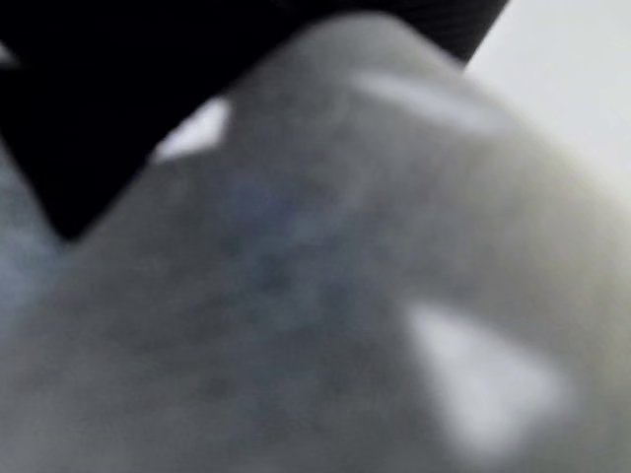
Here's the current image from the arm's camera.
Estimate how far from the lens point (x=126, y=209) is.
~1.8 in
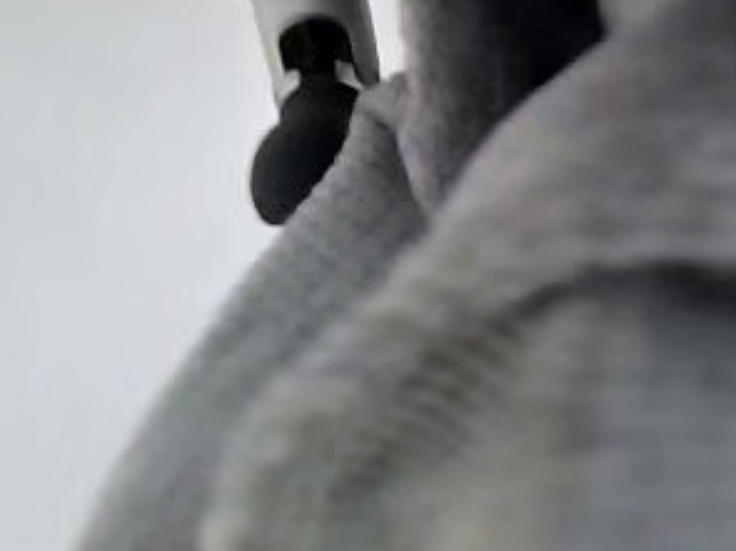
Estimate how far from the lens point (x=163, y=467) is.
~3.2 in
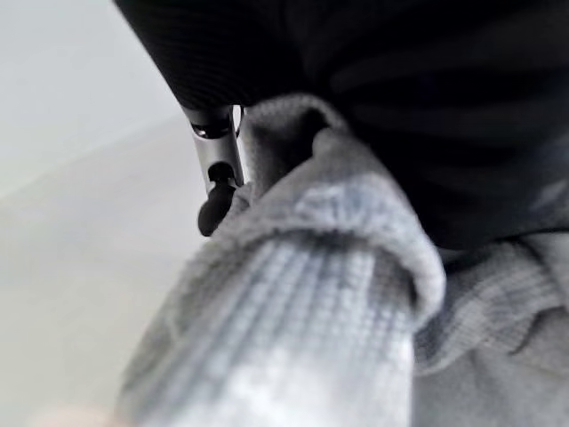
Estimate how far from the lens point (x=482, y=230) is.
~2.8 in
